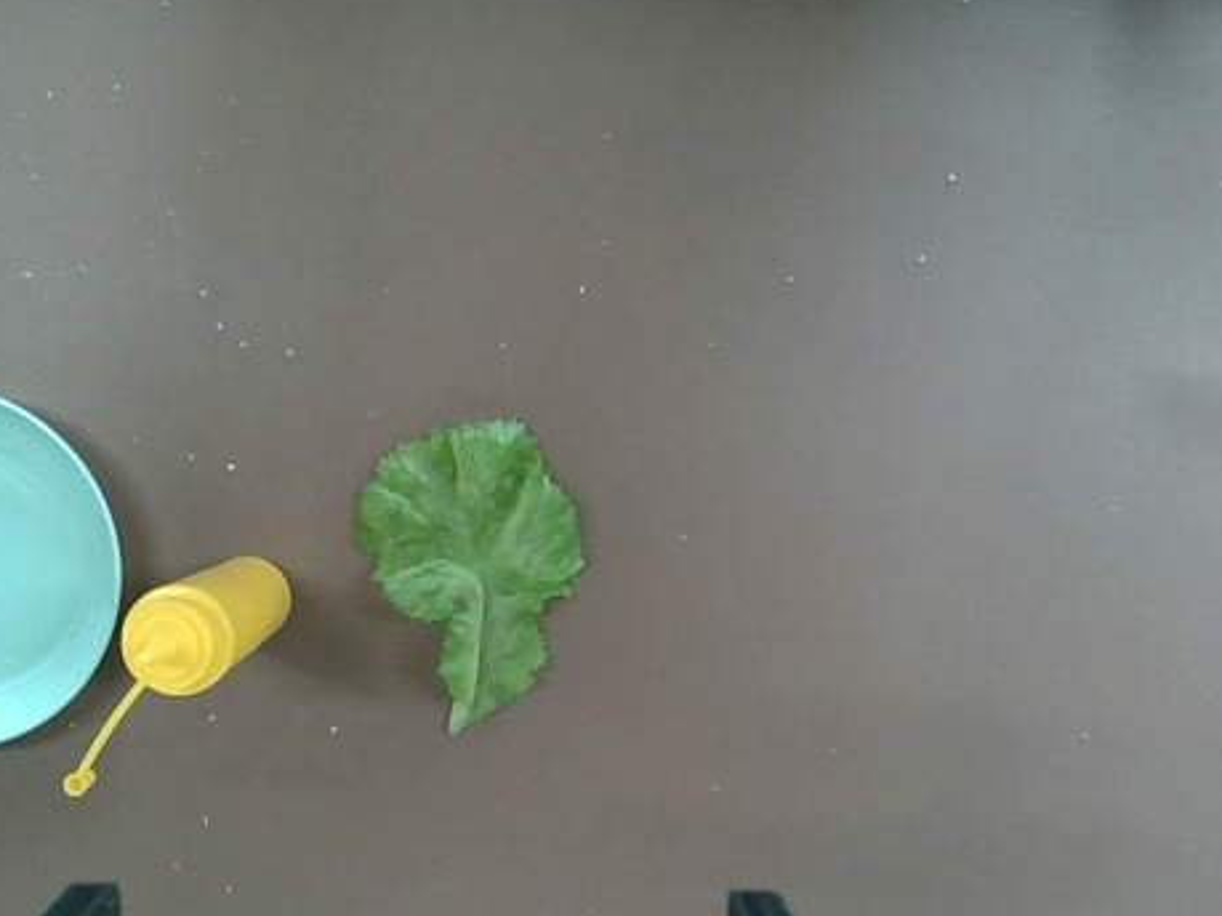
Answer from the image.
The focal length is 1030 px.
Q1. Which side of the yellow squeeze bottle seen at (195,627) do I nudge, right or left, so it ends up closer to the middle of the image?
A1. Left.

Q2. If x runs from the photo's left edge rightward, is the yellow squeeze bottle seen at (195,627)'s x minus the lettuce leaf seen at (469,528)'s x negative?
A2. Yes.

